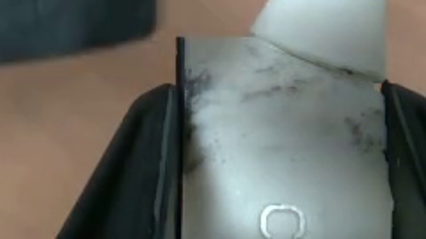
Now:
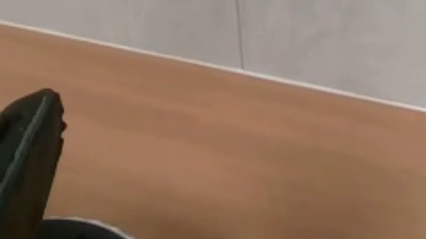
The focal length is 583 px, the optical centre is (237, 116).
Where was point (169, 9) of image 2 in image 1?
out of view
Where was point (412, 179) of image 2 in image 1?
out of view
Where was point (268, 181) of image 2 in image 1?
out of view
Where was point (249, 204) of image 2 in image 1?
out of view
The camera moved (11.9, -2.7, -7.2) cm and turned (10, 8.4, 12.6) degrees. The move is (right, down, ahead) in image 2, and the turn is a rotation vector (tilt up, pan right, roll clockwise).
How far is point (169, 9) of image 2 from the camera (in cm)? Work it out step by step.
Match in image 1: out of view, so can't triangulate
Depth by eye ≈ 69.8 cm
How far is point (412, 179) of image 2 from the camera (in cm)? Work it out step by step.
Match in image 1: out of view, so can't triangulate
Depth by eye ≈ 59.4 cm
